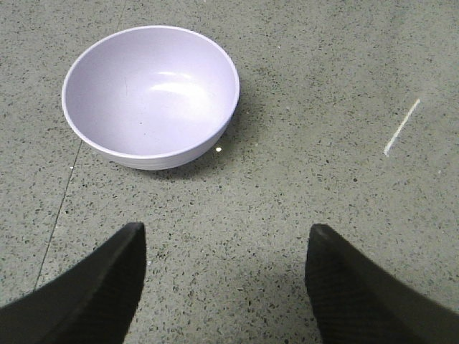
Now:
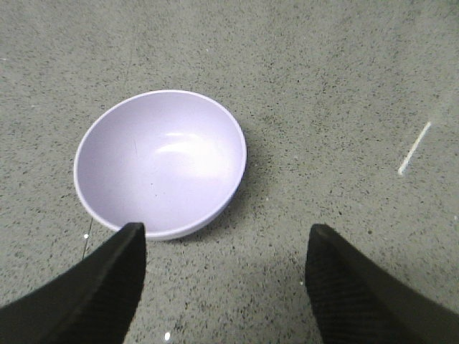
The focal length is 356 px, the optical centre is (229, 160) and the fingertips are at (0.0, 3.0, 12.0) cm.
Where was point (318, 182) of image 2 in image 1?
[308, 132]
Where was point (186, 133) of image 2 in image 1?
[179, 74]
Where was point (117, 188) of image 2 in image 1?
[106, 122]
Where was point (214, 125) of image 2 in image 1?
[209, 68]
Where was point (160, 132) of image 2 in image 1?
[153, 70]
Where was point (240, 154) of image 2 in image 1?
[234, 98]
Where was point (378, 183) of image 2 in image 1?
[367, 137]
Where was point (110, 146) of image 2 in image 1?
[101, 79]
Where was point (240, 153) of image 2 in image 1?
[233, 97]
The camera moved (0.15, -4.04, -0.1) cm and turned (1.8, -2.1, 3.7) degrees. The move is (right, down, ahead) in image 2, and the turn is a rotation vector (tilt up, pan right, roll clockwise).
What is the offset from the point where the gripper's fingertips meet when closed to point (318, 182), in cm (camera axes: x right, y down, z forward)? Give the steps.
In image 1: (308, 132)
Lens distortion: small
Corrected for the turn = (308, 132) rotated by (-1.8, 2.1, -3.7) degrees = (320, 138)
Disparity in y = 138 - 182 = -44 px
Pixels from centre = 138 - 160 = -22 px
Depth = (focal length · move down - pixels from centre · move ahead) / disparity = (356 · (-4.04) - (-22) · (-0.1)) / (-44) = (-1438.24 - 2.2) / (-44) = -1440.44 / (-44) = 32.7 cm
Right of the camera = (x - centre x) · depth / focal length = (318 - 229) · 32.7 / 356 = 8.2 cm
Down from the camera = (y - centre y) · depth / focal length = (182 - 160) · 32.7 / 356 = 2.0 cm
Offset = (right, down, depth) - fingertips = (8.2, 2.0, 32.7) - (0.0, 3.0, 12.0) = (8.2, -1.0, 20.7) cm
If I closed now, would that point be between the fingertips? no
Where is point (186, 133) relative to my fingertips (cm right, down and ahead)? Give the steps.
In image 1: (179, 74)
Lens distortion: small
Corrected for the turn = (179, 74) rotated by (-1.8, 2.1, -3.7) degrees = (188, 89)
Disparity in y = 89 - 133 = -44 px
Pixels from centre = 89 - 160 = -71 px
Depth = (focal length · move down - pixels from centre · move ahead) / disparity = (356 · (-4.04) - (-71) · (-0.1)) / (-44) = (-1438.24 - 7.1) / (-44) = -1445.34 / (-44) = 32.8 cm
Right of the camera = (x - centre x) · depth / focal length = (186 - 229) · 32.8 / 356 = -4.0 cm
Down from the camera = (y - centre y) · depth / focal length = (133 - 160) · 32.8 / 356 = -2.5 cm
Offset = (right, down, depth) - fingertips = (-4.0, -2.5, 32.8) - (0.0, 3.0, 12.0) = (-4.0, -5.5, 20.8) cm
If I closed now, would that point be between the fingertips? no
